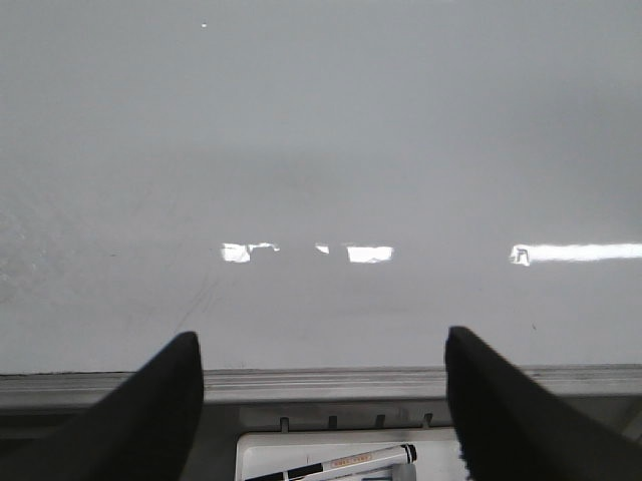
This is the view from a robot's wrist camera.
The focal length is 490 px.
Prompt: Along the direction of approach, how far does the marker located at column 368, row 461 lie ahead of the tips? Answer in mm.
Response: About 217 millimeters

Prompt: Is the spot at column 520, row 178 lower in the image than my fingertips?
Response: No

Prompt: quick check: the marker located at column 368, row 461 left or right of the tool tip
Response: Right

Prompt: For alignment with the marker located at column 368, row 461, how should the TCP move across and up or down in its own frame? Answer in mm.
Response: Right by 39 millimeters; down by 253 millimeters

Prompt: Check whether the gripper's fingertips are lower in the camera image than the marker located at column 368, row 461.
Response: No

